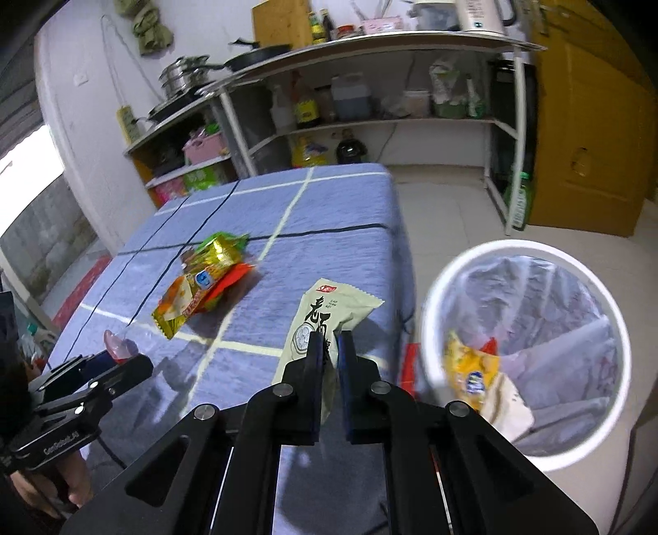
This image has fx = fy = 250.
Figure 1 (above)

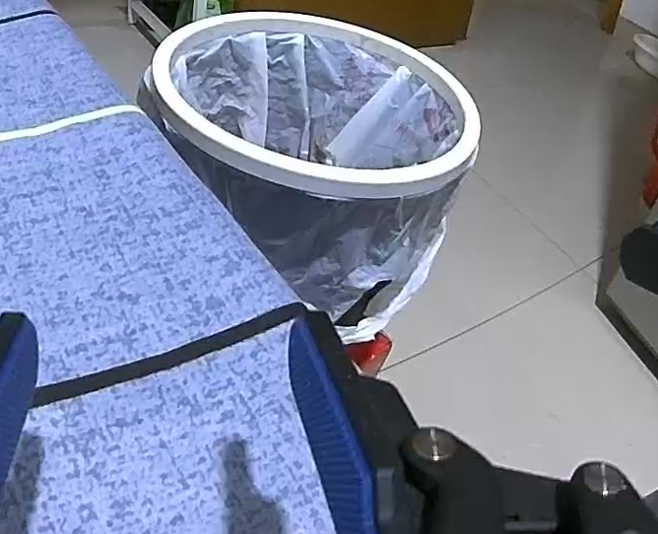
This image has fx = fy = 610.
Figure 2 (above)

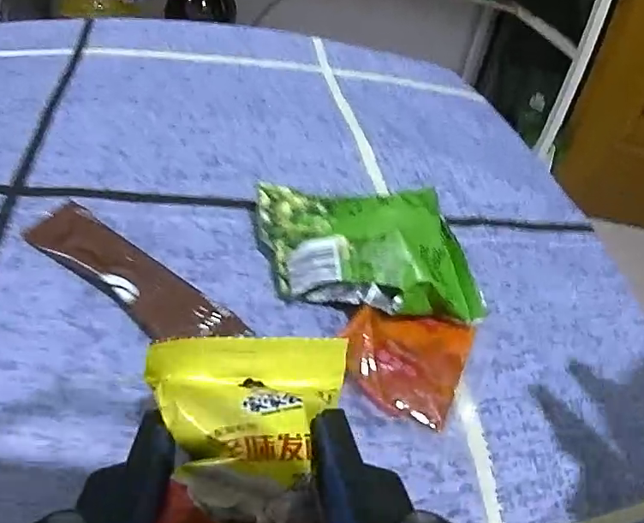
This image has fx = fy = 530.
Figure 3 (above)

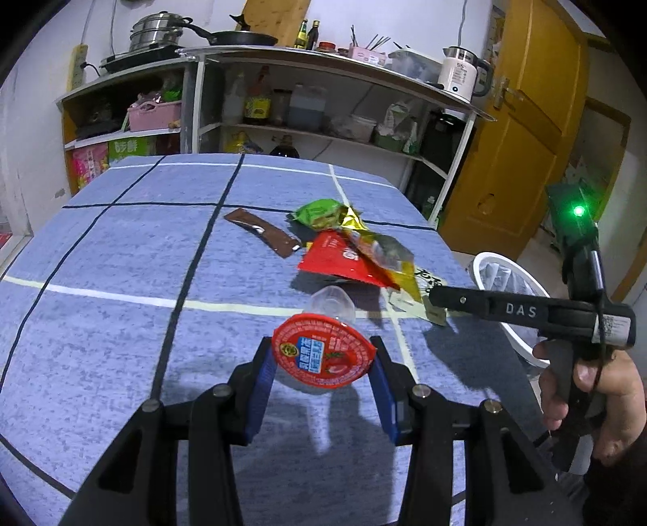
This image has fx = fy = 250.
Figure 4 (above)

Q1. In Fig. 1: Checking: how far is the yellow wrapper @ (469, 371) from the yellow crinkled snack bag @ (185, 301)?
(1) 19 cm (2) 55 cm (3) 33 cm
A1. (3) 33 cm

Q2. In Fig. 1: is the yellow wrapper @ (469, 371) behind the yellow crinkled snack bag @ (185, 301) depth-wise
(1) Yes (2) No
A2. (1) Yes

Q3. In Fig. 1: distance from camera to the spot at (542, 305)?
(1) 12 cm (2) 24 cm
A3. (2) 24 cm

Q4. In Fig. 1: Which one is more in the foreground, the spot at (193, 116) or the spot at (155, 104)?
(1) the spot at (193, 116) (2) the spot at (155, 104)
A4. (1) the spot at (193, 116)

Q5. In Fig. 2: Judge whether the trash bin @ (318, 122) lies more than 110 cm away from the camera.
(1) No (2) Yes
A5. (1) No

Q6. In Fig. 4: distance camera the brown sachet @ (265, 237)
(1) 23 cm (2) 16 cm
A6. (1) 23 cm

